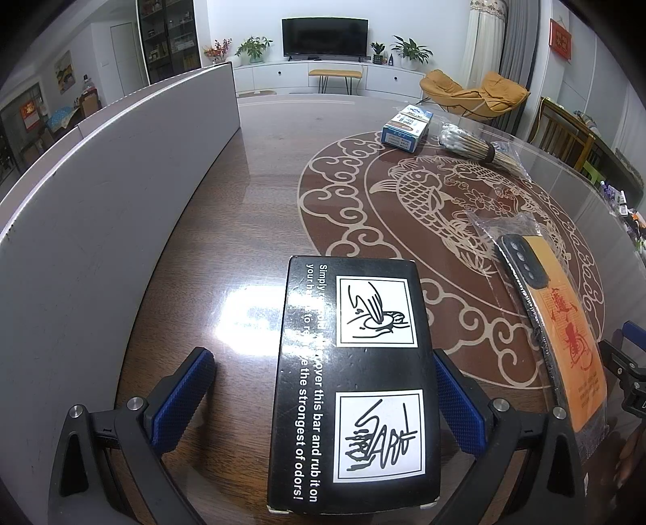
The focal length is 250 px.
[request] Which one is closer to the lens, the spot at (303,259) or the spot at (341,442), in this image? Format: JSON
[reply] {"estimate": "spot at (341,442)"}
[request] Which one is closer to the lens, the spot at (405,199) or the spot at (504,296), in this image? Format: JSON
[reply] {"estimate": "spot at (504,296)"}
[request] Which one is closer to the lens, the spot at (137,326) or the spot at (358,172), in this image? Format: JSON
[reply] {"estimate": "spot at (137,326)"}
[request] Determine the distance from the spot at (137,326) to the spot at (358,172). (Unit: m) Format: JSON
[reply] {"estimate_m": 0.207}
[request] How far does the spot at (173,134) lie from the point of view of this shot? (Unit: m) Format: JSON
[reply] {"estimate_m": 0.137}
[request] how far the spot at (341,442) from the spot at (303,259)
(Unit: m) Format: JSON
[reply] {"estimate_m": 0.070}
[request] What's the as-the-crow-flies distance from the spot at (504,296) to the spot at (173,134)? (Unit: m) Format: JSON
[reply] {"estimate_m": 0.257}
